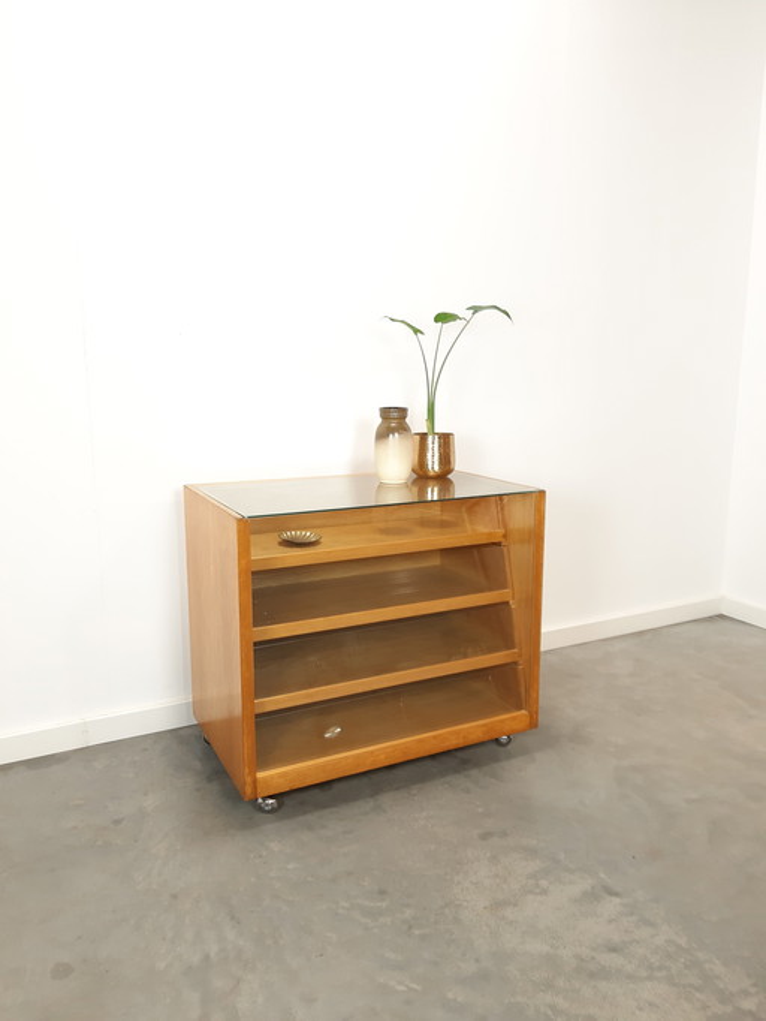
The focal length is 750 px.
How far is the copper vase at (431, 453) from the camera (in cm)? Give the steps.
Edge pixels: (434, 432), (434, 479)
Real size: about 15.8 cm
Size in pixels = 479 - 432 = 47 px
Distance = focal length * real size / size in pixels = 750 * 15.8 / 47 = 252.1 cm
